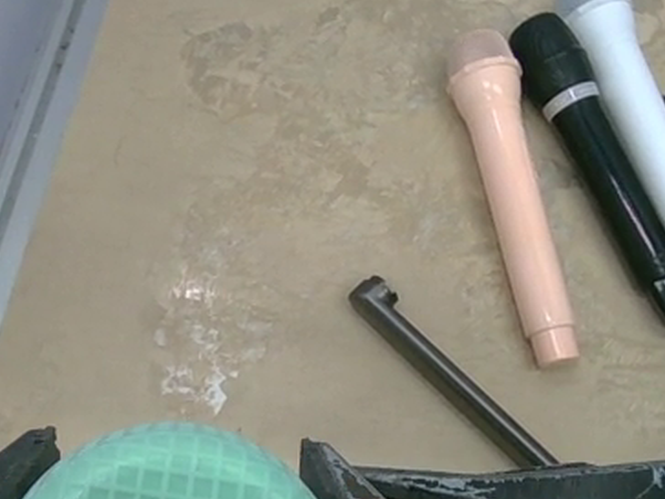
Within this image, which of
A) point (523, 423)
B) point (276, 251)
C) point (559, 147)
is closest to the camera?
point (523, 423)

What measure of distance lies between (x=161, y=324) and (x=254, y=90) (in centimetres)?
19.1

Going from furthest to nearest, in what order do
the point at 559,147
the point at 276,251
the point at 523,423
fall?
the point at 559,147, the point at 276,251, the point at 523,423

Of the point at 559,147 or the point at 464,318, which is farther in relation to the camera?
the point at 559,147

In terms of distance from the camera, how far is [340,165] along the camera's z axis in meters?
0.568

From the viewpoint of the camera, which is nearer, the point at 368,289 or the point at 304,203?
the point at 368,289

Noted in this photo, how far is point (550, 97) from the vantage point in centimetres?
56.7

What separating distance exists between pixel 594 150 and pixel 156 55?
12.53 inches

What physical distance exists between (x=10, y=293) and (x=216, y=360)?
15.1 cm

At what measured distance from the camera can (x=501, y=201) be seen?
1.762 ft

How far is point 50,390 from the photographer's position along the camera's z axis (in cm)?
48.8

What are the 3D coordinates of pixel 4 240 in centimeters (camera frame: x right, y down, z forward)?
(-23.6, -0.7, 54.0)

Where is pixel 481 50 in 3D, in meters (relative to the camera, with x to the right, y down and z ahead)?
(0.097, -0.132, 0.559)

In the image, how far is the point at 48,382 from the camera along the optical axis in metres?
0.490

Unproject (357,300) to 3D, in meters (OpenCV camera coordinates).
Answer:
(0.014, 0.034, 0.510)

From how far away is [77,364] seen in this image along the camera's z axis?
1.629 ft

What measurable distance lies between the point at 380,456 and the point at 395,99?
0.849 ft

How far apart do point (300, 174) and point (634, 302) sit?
9.35 inches

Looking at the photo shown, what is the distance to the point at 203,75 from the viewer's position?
1.940 feet

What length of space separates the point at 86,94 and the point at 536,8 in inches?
13.56

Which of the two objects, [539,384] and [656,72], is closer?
[539,384]

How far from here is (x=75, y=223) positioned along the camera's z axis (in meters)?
0.537

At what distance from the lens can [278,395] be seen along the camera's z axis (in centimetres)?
49.9
